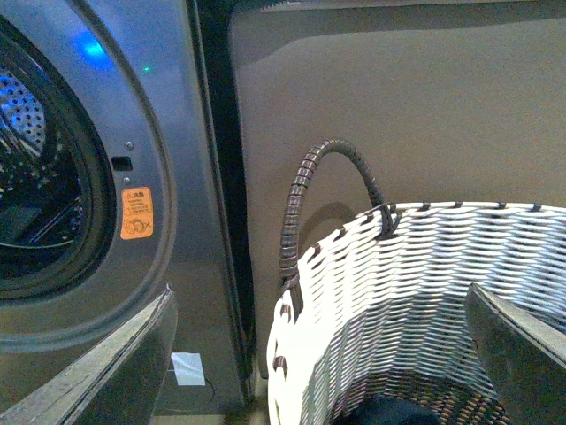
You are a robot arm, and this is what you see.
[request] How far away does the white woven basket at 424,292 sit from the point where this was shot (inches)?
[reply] about 15.4 inches
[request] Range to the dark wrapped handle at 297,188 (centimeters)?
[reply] about 23.4 centimeters
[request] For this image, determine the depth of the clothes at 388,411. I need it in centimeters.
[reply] about 45.8 centimeters
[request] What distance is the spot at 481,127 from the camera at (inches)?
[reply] about 13.2 inches
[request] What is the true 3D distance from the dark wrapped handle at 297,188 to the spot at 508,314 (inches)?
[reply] about 6.4 inches
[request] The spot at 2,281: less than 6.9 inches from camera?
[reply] nope
